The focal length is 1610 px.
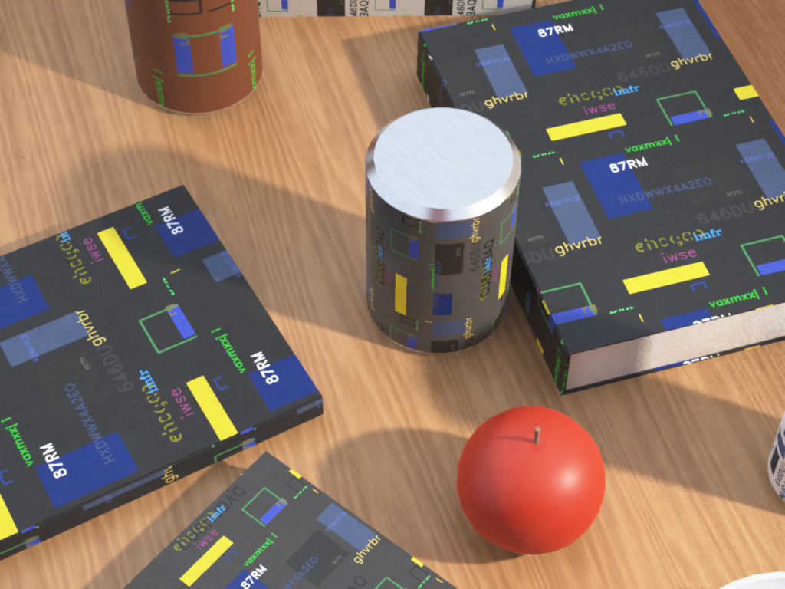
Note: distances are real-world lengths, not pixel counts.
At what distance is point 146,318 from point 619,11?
33.5cm

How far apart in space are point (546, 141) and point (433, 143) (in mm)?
125

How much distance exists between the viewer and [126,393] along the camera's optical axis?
78.9 cm

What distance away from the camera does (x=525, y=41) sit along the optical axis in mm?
923

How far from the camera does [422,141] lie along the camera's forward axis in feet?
2.514

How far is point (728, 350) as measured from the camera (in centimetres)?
82.6

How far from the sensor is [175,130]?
36.36 inches

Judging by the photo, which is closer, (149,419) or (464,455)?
(464,455)

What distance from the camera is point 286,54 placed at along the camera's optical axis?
0.964 m

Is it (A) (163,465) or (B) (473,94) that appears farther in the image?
(B) (473,94)

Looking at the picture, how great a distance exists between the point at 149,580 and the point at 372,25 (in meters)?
0.402

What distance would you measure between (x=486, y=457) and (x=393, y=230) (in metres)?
0.118

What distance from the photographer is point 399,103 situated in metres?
0.939

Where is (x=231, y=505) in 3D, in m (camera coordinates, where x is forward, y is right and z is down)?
(0.747, -0.075, 0.098)

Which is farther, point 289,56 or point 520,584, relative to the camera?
point 289,56

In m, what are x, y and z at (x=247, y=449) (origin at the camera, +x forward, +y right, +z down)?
(0.787, -0.071, 0.076)

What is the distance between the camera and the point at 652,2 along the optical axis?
944 mm
